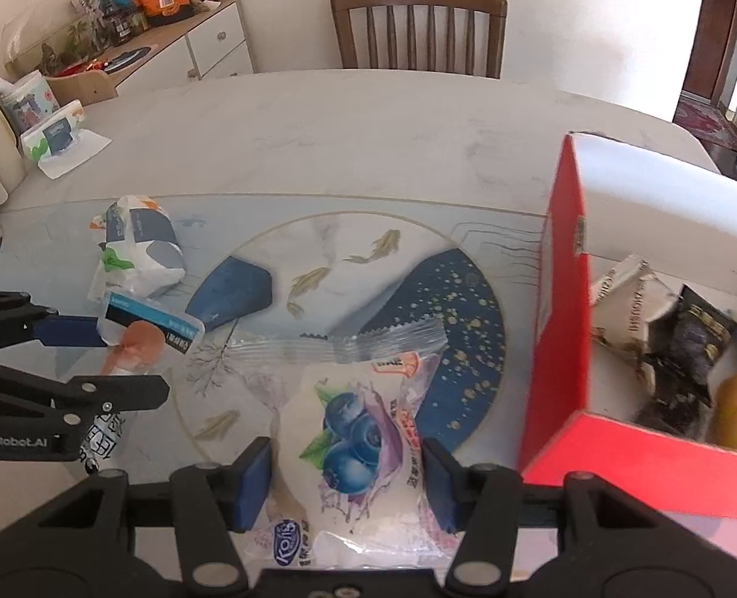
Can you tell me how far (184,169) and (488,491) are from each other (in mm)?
496

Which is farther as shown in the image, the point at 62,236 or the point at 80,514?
the point at 62,236

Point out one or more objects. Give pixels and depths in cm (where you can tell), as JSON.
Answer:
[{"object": "wooden chair", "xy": [417, 33], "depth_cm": 106.7}, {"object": "blueberry bread bag", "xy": [358, 443], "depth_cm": 12.0}, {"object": "red box", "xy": [561, 318]}]

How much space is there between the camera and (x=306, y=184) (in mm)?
425

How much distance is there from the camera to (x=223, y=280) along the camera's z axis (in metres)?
0.355

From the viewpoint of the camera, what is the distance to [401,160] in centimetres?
43.8

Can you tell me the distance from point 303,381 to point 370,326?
18.0cm

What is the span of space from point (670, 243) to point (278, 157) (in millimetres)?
392

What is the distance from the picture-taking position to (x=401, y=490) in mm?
118

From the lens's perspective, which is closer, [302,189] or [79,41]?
[302,189]

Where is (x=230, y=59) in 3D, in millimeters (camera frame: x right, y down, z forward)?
(-377, -689, 1084)

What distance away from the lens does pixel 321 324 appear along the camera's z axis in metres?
0.319

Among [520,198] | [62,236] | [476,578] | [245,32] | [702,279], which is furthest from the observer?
[245,32]

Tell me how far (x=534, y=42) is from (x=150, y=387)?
1255mm

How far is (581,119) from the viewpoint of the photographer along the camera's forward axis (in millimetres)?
485

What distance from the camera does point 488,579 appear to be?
51 mm

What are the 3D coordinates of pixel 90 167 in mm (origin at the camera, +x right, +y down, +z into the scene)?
(-389, -197, 521)

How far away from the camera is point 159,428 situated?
27.4 centimetres
